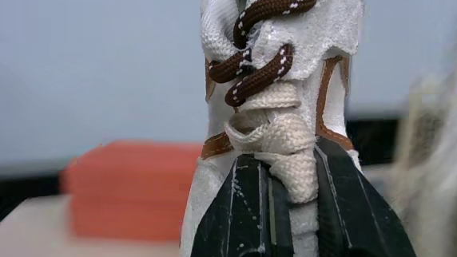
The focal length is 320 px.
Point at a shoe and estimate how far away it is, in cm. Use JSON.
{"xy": [281, 20], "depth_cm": 8.1}
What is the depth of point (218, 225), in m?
0.061
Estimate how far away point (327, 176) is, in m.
0.071
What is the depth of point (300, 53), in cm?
8.1
